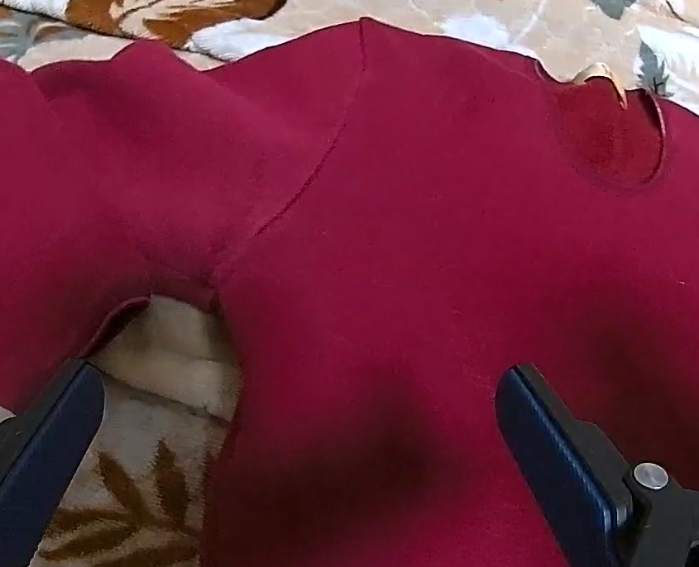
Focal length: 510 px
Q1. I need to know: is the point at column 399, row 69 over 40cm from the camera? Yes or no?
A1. no

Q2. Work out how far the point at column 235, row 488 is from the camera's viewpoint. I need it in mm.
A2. Looks like 154mm.

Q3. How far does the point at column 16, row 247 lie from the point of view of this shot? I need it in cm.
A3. Depth: 16.1cm.

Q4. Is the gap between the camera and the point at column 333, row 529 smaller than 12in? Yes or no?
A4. yes

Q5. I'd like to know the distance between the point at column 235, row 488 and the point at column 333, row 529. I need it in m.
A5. Looks like 0.034m.

